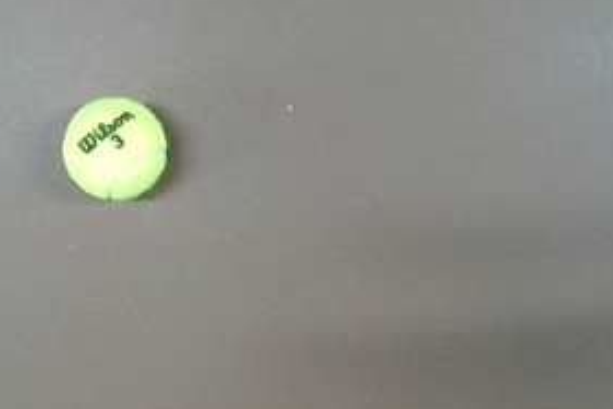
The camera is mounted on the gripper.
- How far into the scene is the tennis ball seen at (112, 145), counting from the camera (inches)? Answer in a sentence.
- The tennis ball seen at (112, 145) sits 21.4 in from the camera.
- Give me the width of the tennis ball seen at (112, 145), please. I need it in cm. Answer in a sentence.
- The physical width of the tennis ball seen at (112, 145) comes out to 6.7 cm.
